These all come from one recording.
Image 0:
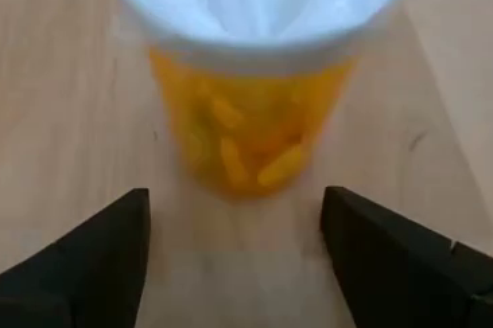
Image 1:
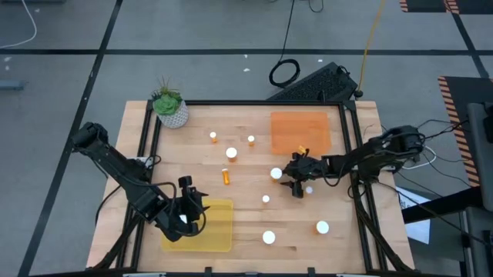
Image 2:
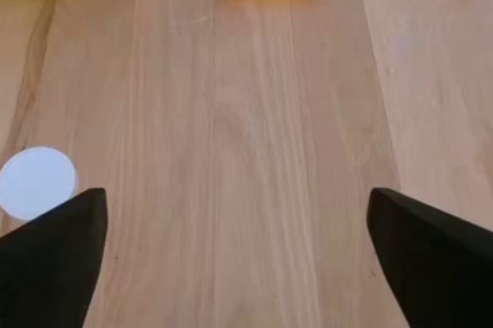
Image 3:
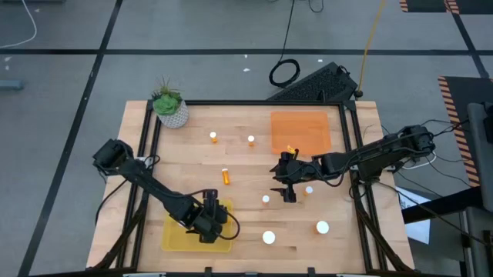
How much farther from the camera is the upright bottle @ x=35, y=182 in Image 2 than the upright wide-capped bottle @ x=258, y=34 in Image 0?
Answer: 8.4 centimetres.
